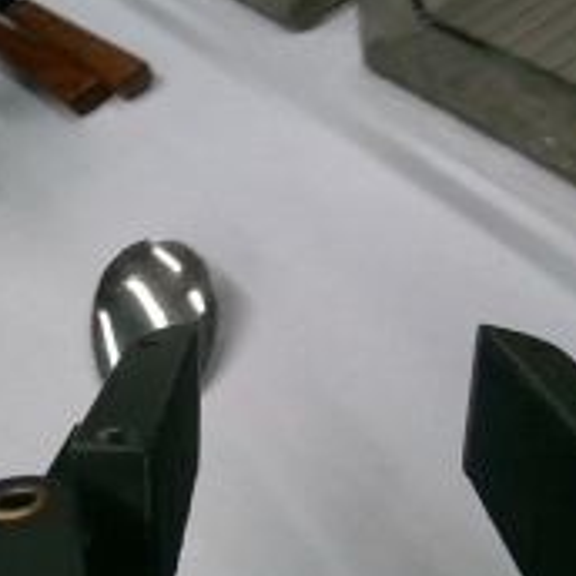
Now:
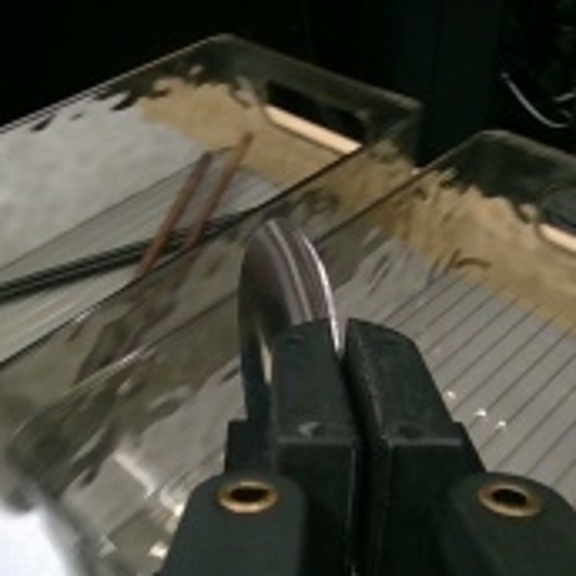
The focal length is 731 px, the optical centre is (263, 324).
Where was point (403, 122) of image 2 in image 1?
out of view
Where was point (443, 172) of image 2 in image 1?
out of view
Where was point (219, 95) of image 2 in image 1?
out of view
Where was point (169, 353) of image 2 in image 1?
out of view
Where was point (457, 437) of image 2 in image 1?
on the gripper
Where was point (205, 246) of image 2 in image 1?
out of view
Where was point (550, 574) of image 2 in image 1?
on the gripper
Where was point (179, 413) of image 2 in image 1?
out of view
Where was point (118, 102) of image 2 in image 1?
out of view
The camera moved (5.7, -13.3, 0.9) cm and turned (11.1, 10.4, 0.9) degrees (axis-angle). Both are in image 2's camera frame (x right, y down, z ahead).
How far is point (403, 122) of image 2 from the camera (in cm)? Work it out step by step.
Same point in image 1: out of view, so can't triangulate
Depth ≈ 35.8 cm
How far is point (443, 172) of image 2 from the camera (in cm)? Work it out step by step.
Same point in image 1: out of view, so can't triangulate
Depth ≈ 33.3 cm
